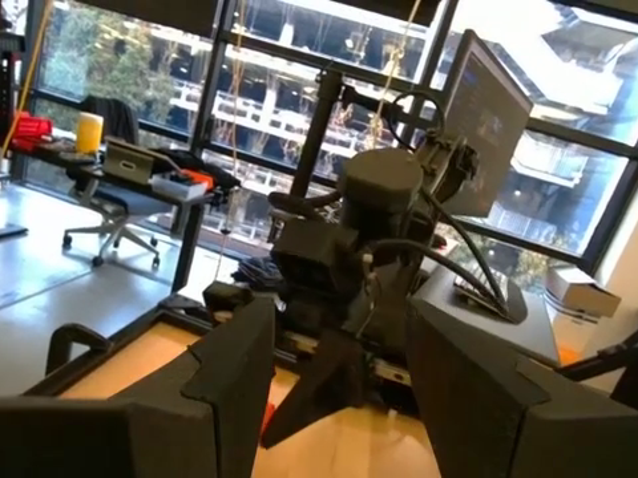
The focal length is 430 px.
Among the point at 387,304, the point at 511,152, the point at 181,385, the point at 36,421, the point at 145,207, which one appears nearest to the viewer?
the point at 36,421

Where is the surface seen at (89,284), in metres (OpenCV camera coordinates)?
(-1.417, 0.283, 2.582)

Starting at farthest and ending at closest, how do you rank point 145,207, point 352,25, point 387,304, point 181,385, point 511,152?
point 352,25
point 145,207
point 511,152
point 387,304
point 181,385

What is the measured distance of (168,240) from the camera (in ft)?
11.469

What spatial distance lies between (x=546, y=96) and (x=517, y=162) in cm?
53.0

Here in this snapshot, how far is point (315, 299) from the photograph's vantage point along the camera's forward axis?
1.061 ft

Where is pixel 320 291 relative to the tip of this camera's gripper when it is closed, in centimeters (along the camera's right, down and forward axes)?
(-0.5, 1.8, 20.5)

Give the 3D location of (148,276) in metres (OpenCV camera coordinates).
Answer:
(-1.197, 0.265, 2.952)

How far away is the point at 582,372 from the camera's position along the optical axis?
0.659m

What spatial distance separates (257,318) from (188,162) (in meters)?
2.370

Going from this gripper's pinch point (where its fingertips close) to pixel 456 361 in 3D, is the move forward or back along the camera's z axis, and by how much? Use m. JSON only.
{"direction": "back", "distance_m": 0.034}

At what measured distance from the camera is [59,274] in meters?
2.589

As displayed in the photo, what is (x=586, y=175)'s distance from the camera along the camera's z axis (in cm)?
344.4

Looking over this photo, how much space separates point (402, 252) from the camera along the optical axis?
12.98 inches

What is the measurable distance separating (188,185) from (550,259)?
295.5 cm

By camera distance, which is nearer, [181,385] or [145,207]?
[181,385]

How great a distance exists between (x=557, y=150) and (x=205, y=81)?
285.7 centimetres

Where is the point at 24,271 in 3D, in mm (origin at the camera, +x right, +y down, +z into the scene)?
(-1773, 196, 2493)

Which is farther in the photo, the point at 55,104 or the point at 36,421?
the point at 55,104

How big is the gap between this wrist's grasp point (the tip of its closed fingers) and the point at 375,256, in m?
0.202

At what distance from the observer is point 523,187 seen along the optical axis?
138.32 inches

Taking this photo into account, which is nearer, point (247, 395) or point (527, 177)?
point (247, 395)

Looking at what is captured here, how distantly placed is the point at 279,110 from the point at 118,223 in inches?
59.84

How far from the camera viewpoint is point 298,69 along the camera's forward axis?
11.180 feet

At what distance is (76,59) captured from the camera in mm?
3533

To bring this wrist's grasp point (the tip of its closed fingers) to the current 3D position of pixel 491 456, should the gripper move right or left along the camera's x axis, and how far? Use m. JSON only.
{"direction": "right", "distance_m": 0.021}

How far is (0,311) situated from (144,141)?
1.951 metres
